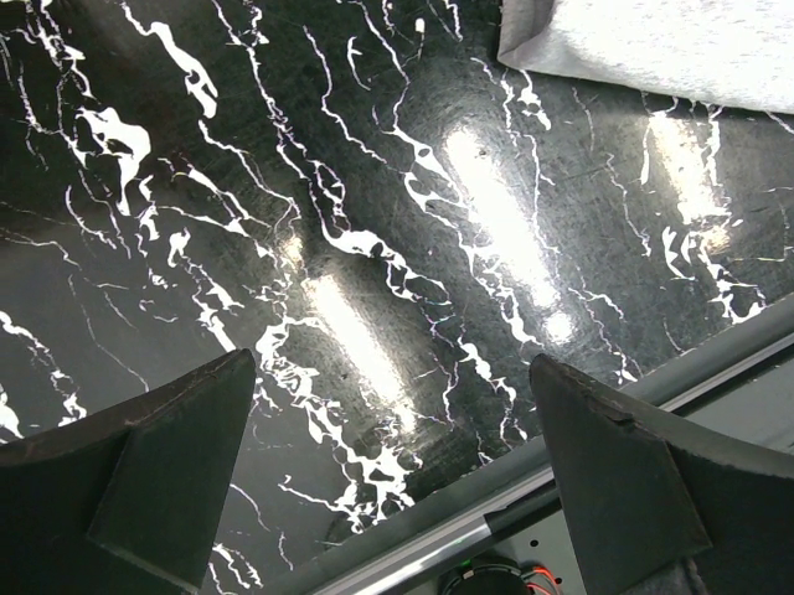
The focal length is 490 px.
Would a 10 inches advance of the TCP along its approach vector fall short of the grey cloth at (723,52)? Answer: No.
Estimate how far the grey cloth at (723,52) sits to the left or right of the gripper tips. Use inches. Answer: Right by 6.6 inches.
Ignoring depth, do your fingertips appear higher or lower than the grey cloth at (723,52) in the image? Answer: Lower.
